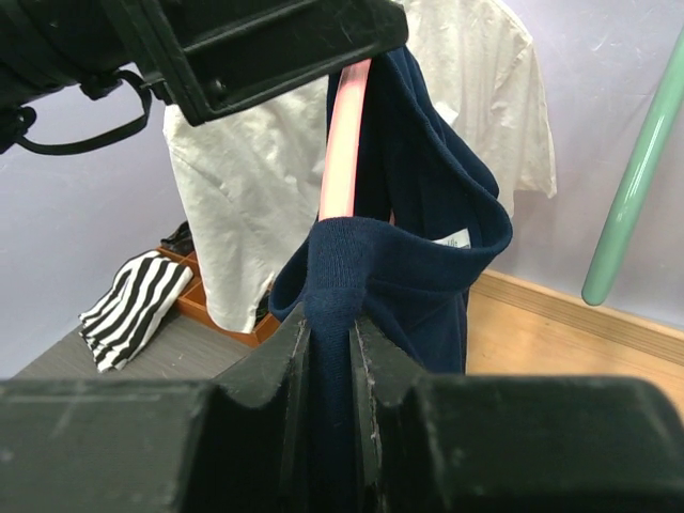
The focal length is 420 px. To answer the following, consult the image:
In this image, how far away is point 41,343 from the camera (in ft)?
2.548

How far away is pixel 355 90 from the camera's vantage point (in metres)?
0.157

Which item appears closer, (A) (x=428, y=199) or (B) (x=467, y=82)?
(A) (x=428, y=199)

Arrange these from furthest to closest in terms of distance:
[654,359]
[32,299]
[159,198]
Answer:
[159,198] → [32,299] → [654,359]

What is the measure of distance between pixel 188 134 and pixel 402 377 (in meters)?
0.346

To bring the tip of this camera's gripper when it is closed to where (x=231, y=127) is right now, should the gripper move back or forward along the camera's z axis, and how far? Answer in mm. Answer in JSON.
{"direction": "forward", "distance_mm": 229}

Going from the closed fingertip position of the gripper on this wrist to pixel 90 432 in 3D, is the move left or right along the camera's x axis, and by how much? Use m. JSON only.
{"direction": "left", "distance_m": 0.017}

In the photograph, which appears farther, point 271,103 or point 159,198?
point 159,198

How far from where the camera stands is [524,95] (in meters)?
0.482

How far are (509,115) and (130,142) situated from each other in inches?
28.35

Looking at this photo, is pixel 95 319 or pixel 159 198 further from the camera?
pixel 159 198

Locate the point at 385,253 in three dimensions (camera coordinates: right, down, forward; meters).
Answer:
(0.016, -0.003, 0.141)

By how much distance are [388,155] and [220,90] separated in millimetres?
86

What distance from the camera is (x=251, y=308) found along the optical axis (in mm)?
499

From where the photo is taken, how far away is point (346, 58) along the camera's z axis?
157 mm

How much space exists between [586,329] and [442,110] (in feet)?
1.328

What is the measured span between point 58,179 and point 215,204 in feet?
1.698

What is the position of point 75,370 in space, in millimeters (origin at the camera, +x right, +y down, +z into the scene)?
(-438, 183, 697)

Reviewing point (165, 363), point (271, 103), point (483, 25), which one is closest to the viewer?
point (271, 103)

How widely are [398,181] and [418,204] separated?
0.64 inches

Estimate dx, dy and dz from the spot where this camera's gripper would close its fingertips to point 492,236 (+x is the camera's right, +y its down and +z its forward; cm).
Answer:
(7.5, -2.9, 4.7)

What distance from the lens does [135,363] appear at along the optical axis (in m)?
0.691

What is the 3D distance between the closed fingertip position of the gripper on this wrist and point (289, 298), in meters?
0.073

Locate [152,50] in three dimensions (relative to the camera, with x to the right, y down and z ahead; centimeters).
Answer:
(-6.3, -7.2, 14.2)

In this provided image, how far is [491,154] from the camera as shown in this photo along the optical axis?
1.771 ft

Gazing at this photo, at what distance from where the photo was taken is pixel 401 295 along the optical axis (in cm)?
16.0

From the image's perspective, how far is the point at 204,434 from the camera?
38mm
